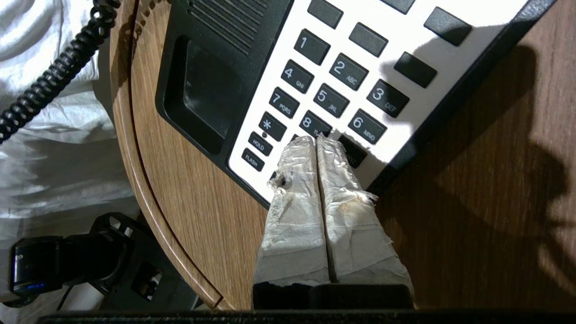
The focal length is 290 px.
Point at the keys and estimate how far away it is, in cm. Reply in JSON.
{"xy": [330, 99], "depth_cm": 13.0}
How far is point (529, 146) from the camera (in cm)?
13.7
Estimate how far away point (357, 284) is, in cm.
6.7
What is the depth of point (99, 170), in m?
0.552
